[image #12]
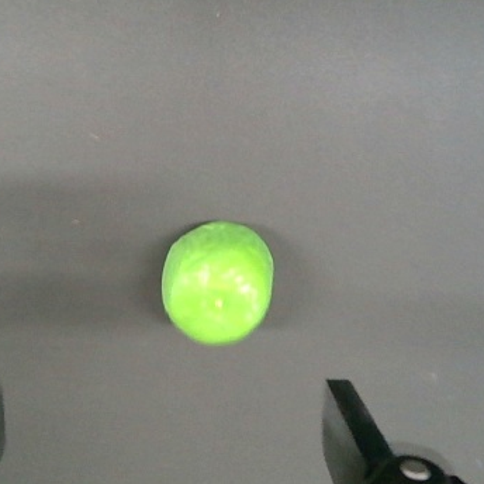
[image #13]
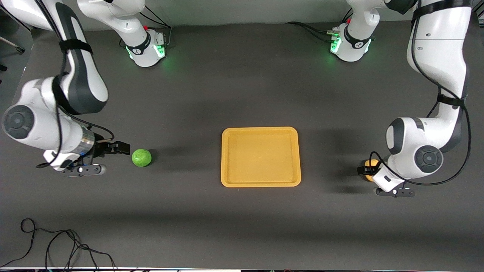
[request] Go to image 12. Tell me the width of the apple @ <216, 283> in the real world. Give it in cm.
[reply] Approx. 6.9 cm
